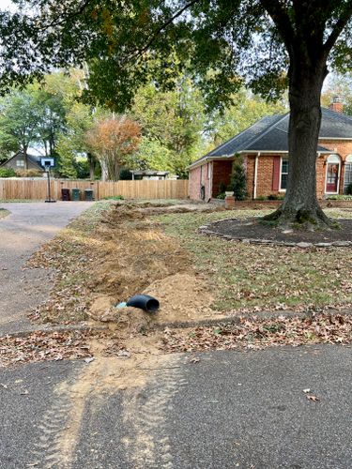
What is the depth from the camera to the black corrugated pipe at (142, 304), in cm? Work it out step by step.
Opposite edges: (128, 299), (159, 307)
True size across the view ≈ 36.2 cm
Size in the image = √((159 - 128)² + (307 - 299)²) = 32 px
Focal length ≈ 360 px
Depth = focal length · true size / size in the image = 360 · 36.2 / 32 = 407.3 cm
